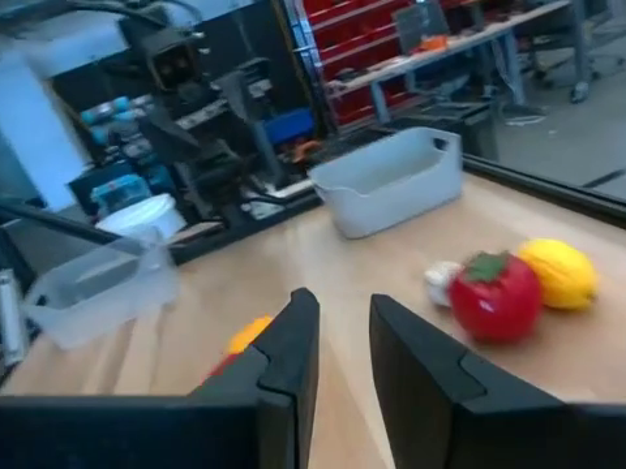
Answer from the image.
- If I'm looking through this camera, how far away is the spot at pixel (141, 37)? Use m. Number only.
= 0.45
- Quick one: depth of the spot at pixel (41, 54)? Use m. Number only.
= 3.21
- Please tell me the depth of the spot at pixel (438, 117) as seen from the camera. Use m. Number only.
= 2.25
- What's the z-distance of the spot at pixel (277, 18) from the camera? Use m. Number only.
= 3.23
- Which one's further back, the spot at pixel (597, 51) or the spot at pixel (226, 82)?
= spot at pixel (597, 51)
- I'd like the distance from the camera to the spot at pixel (292, 379). Use m. Number only.
= 0.06
- I need the actual distance from the spot at pixel (597, 51) to the spot at pixel (292, 379), not the on-screen one. Use m. Number only.
= 4.66
